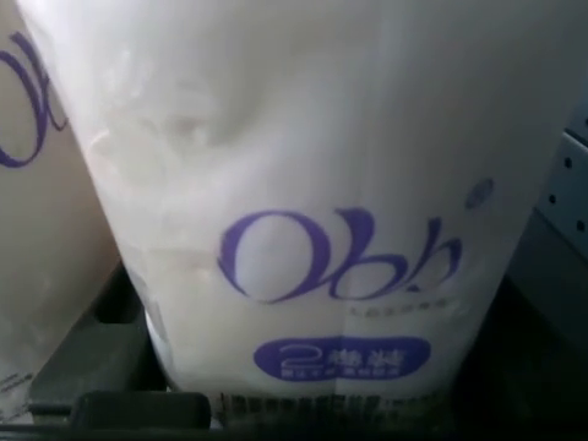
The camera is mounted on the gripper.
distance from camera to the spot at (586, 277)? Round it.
about 0.22 m
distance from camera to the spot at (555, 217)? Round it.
about 0.24 m
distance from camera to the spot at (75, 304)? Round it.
about 0.10 m
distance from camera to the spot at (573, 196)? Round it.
about 0.23 m
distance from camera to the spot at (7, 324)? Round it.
about 0.08 m
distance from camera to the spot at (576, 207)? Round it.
about 0.23 m
